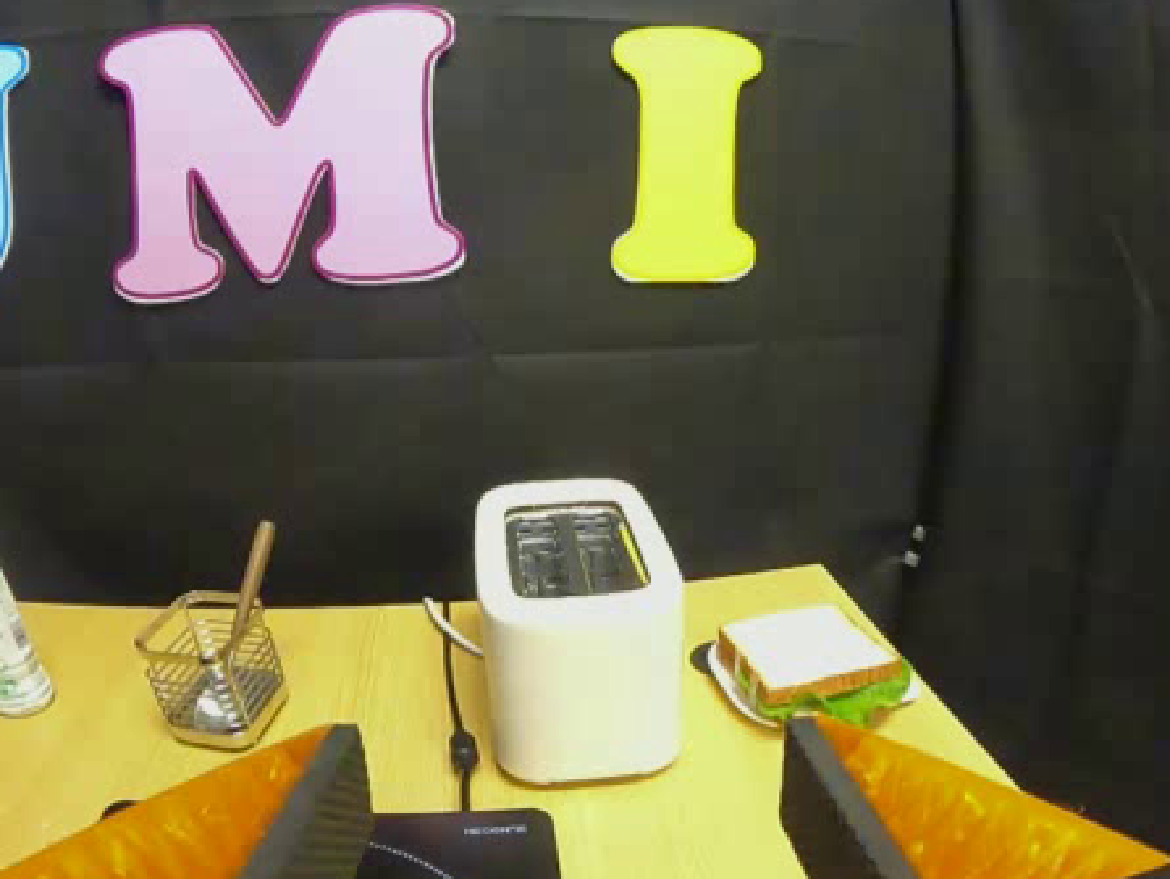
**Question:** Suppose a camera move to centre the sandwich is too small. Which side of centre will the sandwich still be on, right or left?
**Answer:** right

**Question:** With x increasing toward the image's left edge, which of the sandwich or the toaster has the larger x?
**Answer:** the toaster

